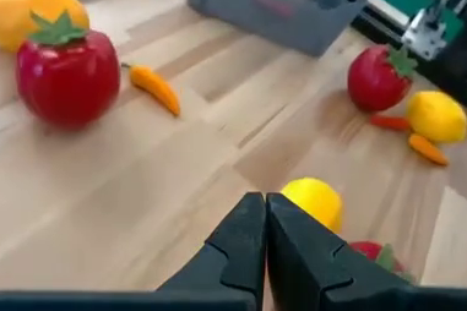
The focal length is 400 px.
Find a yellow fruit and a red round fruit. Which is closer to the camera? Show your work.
Yellow fruit: at (4, 1), depth ~ 26.8 cm
Red round fruit: at (383, 66), depth ~ 40.8 cm
Compare the depths: 26.8 < 40.8
Closer: yellow fruit
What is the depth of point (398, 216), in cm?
34.9
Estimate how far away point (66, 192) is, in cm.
24.7
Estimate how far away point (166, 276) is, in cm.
23.6
